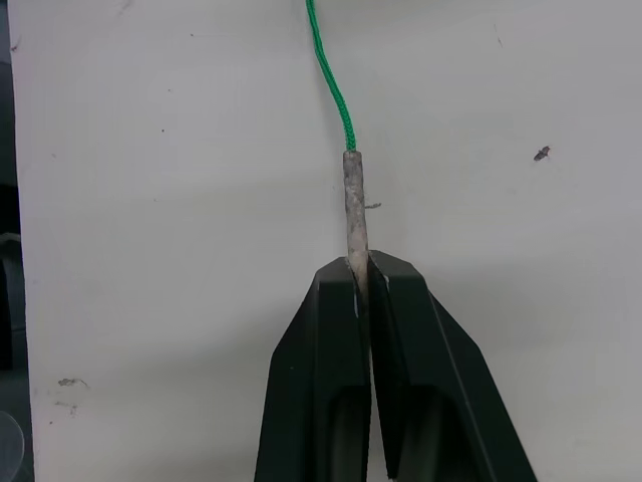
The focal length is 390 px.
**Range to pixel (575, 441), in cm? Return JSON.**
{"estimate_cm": 9.9}

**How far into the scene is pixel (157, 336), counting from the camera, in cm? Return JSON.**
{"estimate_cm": 10.6}

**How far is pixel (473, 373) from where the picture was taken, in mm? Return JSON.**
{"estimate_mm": 63}

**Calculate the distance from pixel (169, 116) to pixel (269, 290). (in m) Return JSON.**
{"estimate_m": 0.065}

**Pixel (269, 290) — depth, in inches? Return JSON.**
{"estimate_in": 4.3}

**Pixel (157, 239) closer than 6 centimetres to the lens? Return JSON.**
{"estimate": false}

